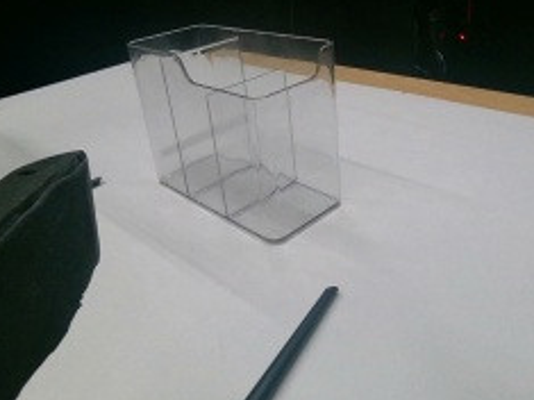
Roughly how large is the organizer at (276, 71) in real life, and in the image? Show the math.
Physical span ≈ 12.9 cm
Edges: (230, 28), (241, 226)
Span in the image = √((241 − 230)² + (226 − 28)²) = 198 px
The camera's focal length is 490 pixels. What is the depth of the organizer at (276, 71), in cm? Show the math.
Depth = focal length × physical span ÷ span in the image = 490 × 12.9 ÷ 198 = 31.9 cm
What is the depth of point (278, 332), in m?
0.214
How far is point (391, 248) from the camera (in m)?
0.260
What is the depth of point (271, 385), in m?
0.184
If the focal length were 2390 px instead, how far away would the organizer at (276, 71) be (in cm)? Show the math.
Depth = focal length × physical span ÷ span in the image = 2390 × 12.9 ÷ 198 = 155.7 cm
